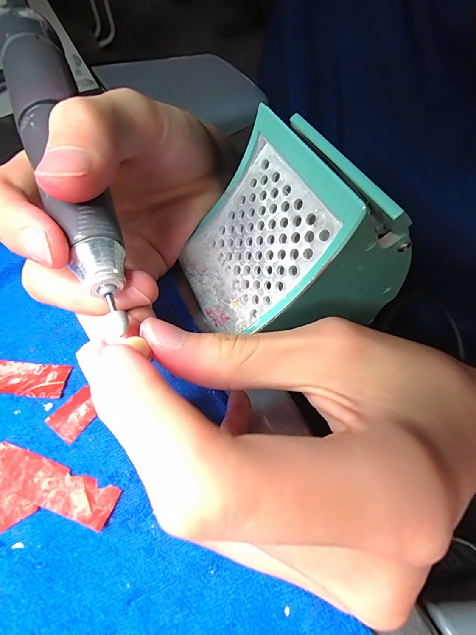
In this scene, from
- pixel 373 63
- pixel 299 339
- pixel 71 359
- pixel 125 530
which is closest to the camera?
pixel 299 339

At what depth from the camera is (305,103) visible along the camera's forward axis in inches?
9.70

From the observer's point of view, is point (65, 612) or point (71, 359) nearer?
point (65, 612)

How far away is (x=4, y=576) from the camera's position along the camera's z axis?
12.3 cm

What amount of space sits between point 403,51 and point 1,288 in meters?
0.26

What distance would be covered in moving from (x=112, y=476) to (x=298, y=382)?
0.09m

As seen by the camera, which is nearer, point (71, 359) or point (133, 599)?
point (133, 599)

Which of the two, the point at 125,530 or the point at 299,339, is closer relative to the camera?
the point at 299,339

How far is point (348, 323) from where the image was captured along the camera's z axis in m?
0.11

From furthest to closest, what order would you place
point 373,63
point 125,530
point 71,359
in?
point 373,63 → point 71,359 → point 125,530

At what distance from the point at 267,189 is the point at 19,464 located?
0.16m

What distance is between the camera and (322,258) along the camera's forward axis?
13.1cm

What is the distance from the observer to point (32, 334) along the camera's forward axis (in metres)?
0.17

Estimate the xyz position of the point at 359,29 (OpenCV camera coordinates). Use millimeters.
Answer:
(72, -171, 193)

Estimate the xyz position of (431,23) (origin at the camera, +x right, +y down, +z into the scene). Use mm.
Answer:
(99, -150, 167)

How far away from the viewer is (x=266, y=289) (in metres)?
0.16

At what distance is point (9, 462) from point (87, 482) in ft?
0.12

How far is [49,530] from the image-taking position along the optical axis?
13.0cm

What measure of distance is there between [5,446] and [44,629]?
0.07 meters

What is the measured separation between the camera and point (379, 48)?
0.19m

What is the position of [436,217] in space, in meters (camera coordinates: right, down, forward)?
(0.120, -0.061, 0.201)

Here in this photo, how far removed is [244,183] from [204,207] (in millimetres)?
28

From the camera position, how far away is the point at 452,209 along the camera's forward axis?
192 millimetres
